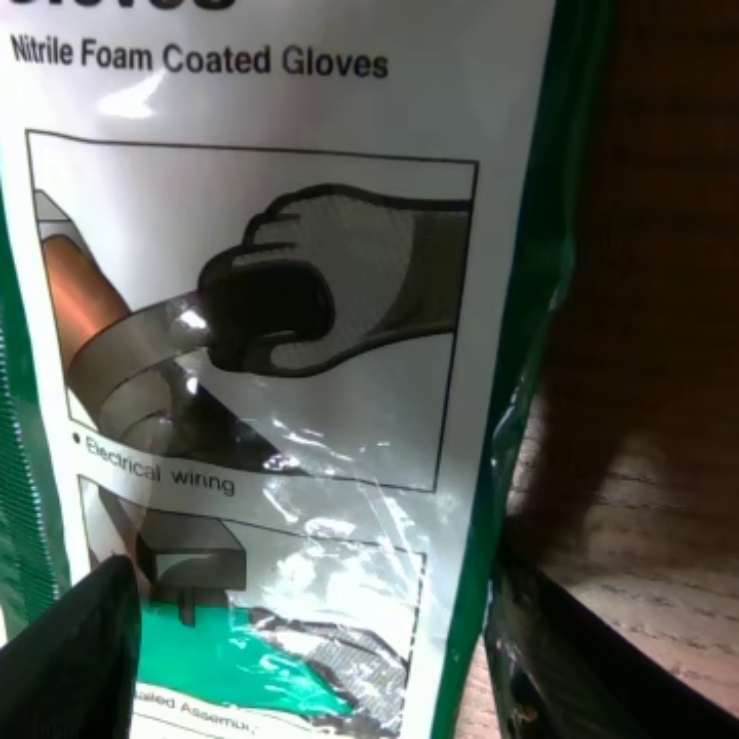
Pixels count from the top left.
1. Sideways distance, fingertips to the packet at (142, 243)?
Something like 19 millimetres left.
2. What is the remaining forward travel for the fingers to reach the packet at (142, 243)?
The packet at (142, 243) is 5 millimetres ahead.
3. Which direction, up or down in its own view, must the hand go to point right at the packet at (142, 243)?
Camera frame says up.
